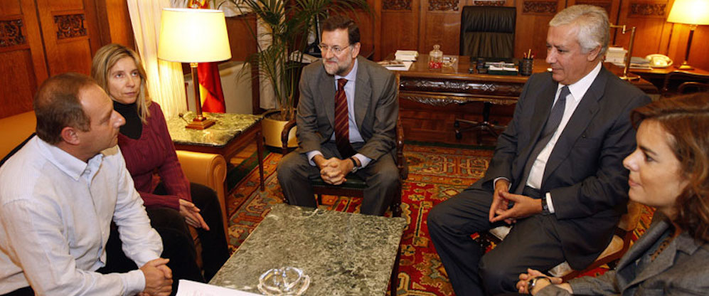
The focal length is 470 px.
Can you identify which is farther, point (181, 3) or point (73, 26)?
point (181, 3)

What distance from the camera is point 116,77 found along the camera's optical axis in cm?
222

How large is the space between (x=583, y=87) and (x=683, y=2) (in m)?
4.06

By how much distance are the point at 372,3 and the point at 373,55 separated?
2.23 ft

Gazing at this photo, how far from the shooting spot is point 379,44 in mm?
6402

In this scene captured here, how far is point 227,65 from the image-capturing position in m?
4.68

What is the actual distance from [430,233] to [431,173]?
1.61 metres

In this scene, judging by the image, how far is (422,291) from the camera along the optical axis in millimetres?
2395

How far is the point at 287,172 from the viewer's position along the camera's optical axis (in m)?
2.63

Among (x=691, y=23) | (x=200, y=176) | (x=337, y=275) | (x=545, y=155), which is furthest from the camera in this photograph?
(x=691, y=23)

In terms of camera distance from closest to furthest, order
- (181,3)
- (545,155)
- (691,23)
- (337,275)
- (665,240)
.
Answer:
(665,240), (337,275), (545,155), (181,3), (691,23)

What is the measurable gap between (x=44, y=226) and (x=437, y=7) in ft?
18.0

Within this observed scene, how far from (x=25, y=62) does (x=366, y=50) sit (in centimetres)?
446

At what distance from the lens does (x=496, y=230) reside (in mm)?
2158

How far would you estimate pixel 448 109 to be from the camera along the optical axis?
554cm

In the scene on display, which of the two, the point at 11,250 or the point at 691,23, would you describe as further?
the point at 691,23

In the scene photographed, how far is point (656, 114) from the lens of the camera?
129 cm

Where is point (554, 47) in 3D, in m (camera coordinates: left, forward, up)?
(-0.89, 2.10, 0.45)

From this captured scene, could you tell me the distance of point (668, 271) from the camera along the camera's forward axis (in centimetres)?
125

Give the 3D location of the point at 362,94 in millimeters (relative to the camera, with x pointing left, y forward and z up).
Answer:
(-46, 2738, 314)

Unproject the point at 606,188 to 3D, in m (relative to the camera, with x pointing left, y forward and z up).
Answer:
(-1.02, 1.89, -0.16)

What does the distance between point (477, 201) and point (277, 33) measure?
236cm

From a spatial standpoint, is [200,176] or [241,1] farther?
[241,1]
